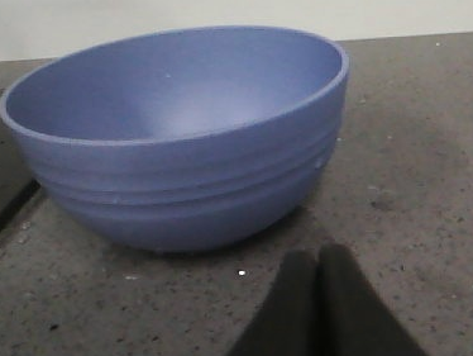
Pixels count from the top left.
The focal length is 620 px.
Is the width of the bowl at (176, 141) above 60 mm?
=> Yes
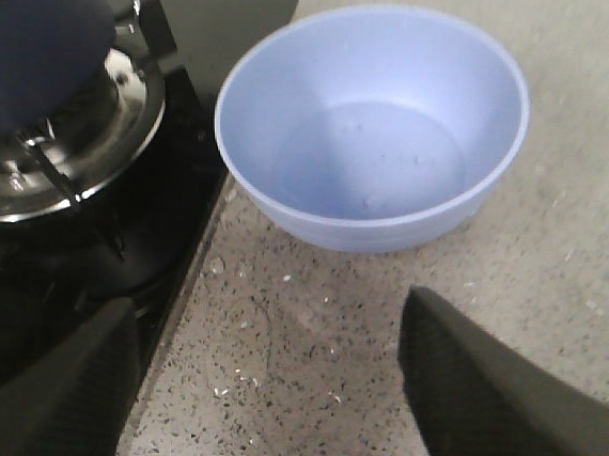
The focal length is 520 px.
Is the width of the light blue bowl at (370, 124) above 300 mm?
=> No
